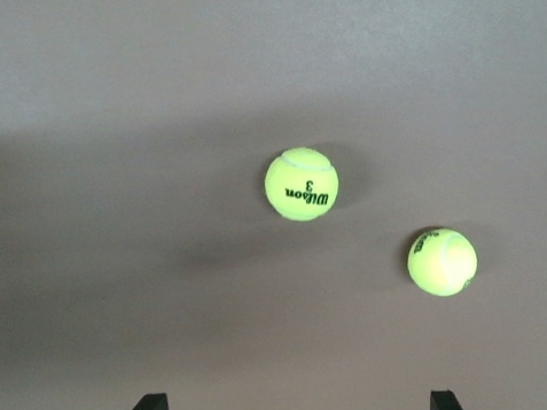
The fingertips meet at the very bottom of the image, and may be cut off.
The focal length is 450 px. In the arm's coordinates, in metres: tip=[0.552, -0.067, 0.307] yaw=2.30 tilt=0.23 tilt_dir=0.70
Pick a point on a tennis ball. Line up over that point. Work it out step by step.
Tennis ball: pixel (302, 184)
Where the gripper would land: (315, 207)
Gap right in the image ≈ -0.011 m
Gap up in the image ≈ 0.022 m
Image right, in the arm's axes = (cos(yaw), sin(yaw)) = (cos(2.30), sin(2.30)) = (-0.666, 0.746)
Image up, in the arm's axes = (-sin(yaw), cos(yaw)) = (-0.746, -0.666)
Move = gap right × image right + gap up × image up = -0.011 × (-0.666, 0.746) + 0.022 × (-0.746, -0.666) = (-0.009, -0.023) m
Target = tip + move = (0.552, -0.067) + (-0.009, -0.023) = (0.543, -0.090) m
Distance to move = √((-0.009)² + (-0.023)²) = 0.025 m
Lined up already (within 0.02 m)? 0.025 ≥ 0.02, so no
